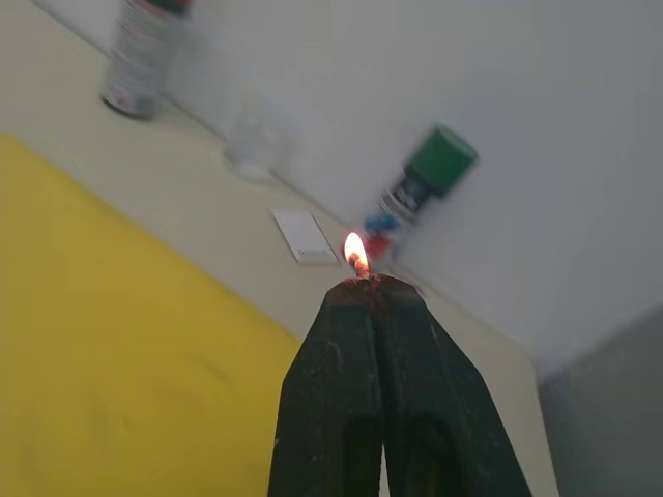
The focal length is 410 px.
In this image, the depth of the surface at (287, 223) is roughly 19.7 in.
Depth-wise, the surface at (316, 225) exceeds the surface at (352, 373) by 18.1 in.
The extra depth of the surface at (411, 292) over the surface at (323, 380) is 0.8 in.
Comparing the surface at (310, 227) and the surface at (436, 382), the smaller distance from the camera belongs to the surface at (436, 382).
